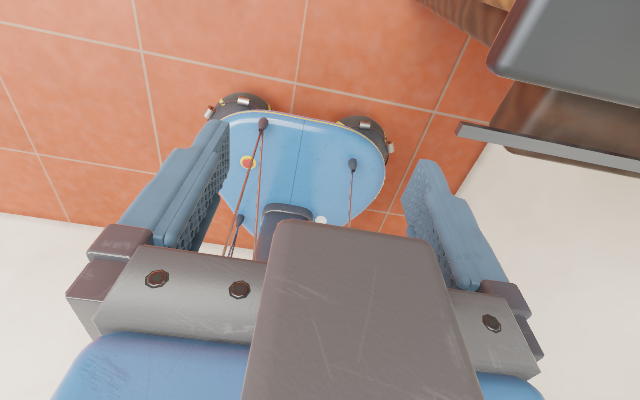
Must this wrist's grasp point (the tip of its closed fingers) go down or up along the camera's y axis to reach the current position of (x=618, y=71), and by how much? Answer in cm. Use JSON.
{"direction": "up", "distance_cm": 7.0}

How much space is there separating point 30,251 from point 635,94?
1.907 m

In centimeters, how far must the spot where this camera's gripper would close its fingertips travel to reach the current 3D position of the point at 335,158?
74.3

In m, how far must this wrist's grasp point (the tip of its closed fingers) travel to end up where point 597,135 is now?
0.278

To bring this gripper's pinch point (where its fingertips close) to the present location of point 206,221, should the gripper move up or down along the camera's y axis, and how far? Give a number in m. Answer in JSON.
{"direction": "down", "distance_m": 0.028}

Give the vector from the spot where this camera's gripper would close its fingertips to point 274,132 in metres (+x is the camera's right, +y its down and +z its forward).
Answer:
(-0.129, -0.170, 0.685)

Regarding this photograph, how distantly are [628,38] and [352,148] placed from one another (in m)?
0.682

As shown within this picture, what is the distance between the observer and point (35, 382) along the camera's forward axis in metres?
0.997

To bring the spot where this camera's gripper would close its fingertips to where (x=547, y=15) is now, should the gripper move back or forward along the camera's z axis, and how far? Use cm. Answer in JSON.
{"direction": "forward", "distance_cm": 3.2}

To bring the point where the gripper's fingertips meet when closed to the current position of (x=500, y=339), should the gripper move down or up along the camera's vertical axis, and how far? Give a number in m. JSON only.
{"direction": "down", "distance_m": 0.052}

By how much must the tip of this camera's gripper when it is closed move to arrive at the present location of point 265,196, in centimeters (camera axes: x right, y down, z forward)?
(-18.1, 0.7, 83.6)

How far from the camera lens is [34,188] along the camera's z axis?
4.440 ft

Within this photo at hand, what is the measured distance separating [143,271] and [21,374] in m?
1.458

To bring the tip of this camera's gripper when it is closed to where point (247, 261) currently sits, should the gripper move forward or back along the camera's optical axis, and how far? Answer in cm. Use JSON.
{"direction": "back", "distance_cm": 8.4}

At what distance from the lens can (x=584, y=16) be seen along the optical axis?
0.619ft

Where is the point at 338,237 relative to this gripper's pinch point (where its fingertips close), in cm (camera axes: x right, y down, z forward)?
(0.2, 2.6, -10.2)

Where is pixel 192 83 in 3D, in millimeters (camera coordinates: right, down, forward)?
(-437, -399, 1030)

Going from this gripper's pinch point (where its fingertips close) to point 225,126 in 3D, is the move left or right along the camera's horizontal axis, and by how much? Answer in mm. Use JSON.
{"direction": "left", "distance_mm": 45}

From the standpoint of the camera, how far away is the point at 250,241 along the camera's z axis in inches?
60.67

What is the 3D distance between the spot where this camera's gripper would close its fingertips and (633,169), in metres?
0.280
